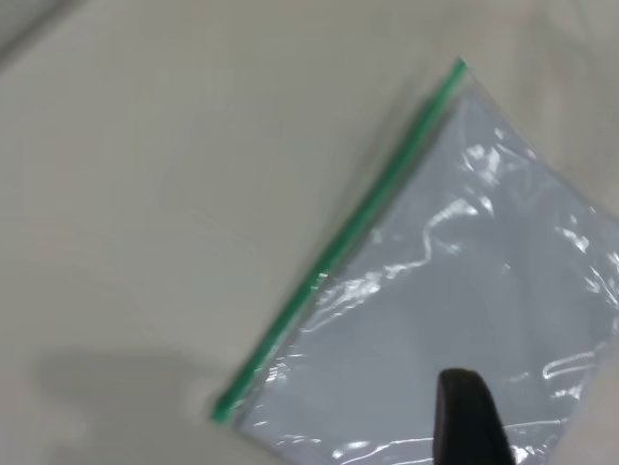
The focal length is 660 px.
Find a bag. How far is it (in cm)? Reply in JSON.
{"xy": [448, 301], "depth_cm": 50.9}
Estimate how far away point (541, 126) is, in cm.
53.8
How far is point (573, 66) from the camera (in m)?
0.55
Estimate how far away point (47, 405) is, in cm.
43.5
